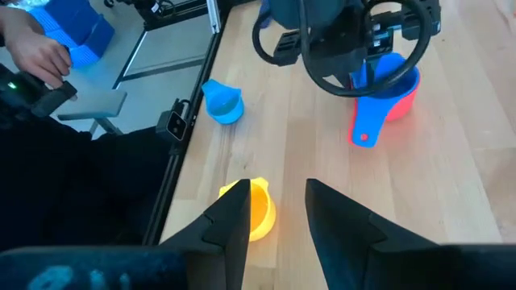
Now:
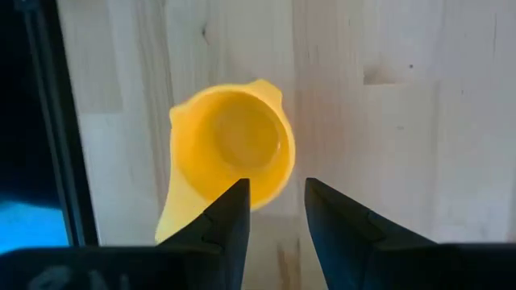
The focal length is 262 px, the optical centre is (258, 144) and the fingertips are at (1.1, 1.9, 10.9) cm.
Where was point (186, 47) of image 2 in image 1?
[235, 172]
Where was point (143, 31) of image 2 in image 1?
[218, 165]
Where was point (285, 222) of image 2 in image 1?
[266, 272]
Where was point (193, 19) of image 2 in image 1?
[241, 161]
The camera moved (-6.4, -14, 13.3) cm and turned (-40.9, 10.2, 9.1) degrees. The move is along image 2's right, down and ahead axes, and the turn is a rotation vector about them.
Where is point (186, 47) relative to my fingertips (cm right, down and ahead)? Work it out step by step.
Match in image 1: (235, 172)
Lens distortion: small
Corrected for the turn = (235, 172) rotated by (40.9, -10.2, -9.1) degrees = (163, -31)
Shift in y = -31 − 47 = -78 px
Pixels from centre = -31 − 144 = -175 px
Depth = (focal length × move down − pixels from centre × move ahead) / shift = (262 × (-14) − (-175) × 13.3) / (-78) = (-3668 − (-2327.5)) / (-78) = -1340.5 / (-78) = 17.2 cm
Right of the camera = (x − centre x) × depth / focal length = (186 − 258) × 17.2 / 262 = -4.7 cm
Down from the camera = (y − centre y) × depth / focal length = (47 − 144) × 17.2 / 262 = -6.4 cm
From the fingertips = (right, down, depth) − fingertips = (-4.7, -6.4, 17.2) − (1.1, 1.9, 10.9) = (-5.8, -8.3, 6.3) cm
If I closed now, would that point be between the fingertips? no
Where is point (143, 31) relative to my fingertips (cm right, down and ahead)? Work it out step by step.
Match in image 1: (218, 165)
Lens distortion: small
Corrected for the turn = (218, 165) rotated by (40.9, -10.2, -9.1) degrees = (138, -39)
Shift in y = -39 − 31 = -70 px
Pixels from centre = -39 − 144 = -183 px
Depth = (focal length × move down − pixels from centre × move ahead) / shift = (262 × (-14) − (-183) × 13.3) / (-70) = (-3668 − (-2433.9)) / (-70) = -1234.1 / (-70) = 17.6 cm
Right of the camera ≈ -7.8 cm
Down from the camera ≈ -7.8 cm
From the fingertips = (right, down, depth) − fingertips = (-7.8, -7.8, 17.6) − (1.1, 1.9, 10.9) = (-8.9, -9.7, 6.7) cm
If I closed now, would that point be between the fingertips? no
